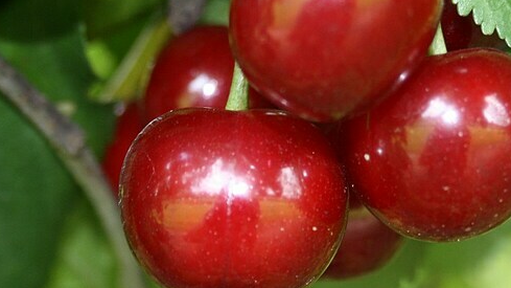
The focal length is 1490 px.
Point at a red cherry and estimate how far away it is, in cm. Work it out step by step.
Position in the image: (233, 205)
Edges: (120, 191), (344, 220)
Span in pixels = sqrt((344 - 120)^2 + (220 - 191)^2) = 226 px
Physical span: about 2.1 cm
Depth = focal length * physical span / span in pixels = 1490 * 2.1 / 226 = 13.8 cm
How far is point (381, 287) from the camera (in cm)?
21.6
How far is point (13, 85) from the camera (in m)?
0.184
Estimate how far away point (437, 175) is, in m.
0.138
